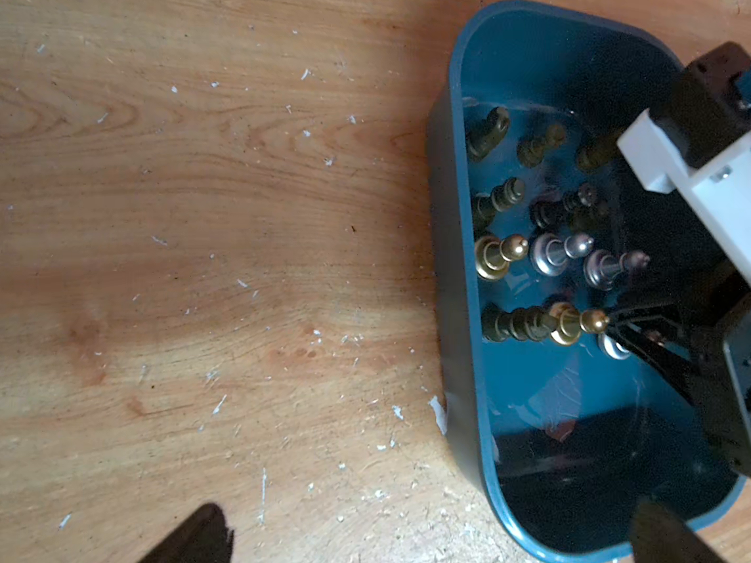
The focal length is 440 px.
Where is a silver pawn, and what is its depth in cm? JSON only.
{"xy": [604, 266], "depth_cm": 27.7}
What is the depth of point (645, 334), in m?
0.23
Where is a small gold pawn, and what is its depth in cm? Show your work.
Position in the image: (530, 151)
Endpoints: (518, 158), (566, 134)
Span in pixels = √((566 − 518)² + (158 − 134)²) = 54 px
Actual span ≈ 3.1 cm
Depth = focal length × actual span ÷ span in pixels = 440 × 3.1 ÷ 54 = 25.3 cm
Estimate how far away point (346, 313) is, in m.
0.23
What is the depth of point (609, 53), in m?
0.25
